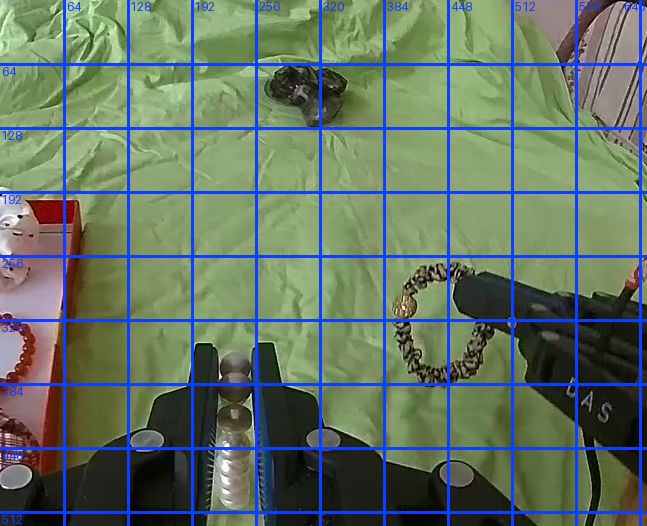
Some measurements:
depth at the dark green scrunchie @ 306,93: 480 mm.
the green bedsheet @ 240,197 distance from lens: 372 mm.
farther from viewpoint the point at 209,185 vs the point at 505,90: The point at 505,90.
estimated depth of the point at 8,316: 214 mm.
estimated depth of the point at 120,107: 464 mm.
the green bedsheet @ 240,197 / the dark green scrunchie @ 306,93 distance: 187 mm.
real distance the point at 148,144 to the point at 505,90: 511 mm.
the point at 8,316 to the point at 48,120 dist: 316 mm.
